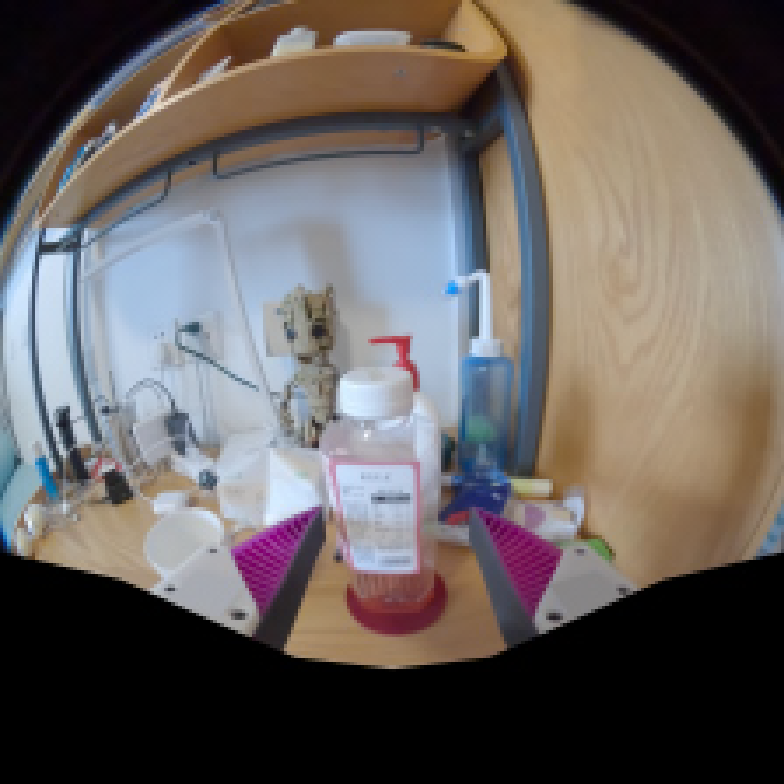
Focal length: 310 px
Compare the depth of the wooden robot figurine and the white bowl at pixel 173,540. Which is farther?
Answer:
the wooden robot figurine
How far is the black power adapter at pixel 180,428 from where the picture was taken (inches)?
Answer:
15.2 inches
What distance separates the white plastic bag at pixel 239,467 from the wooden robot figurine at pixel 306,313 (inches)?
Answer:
7.4 inches
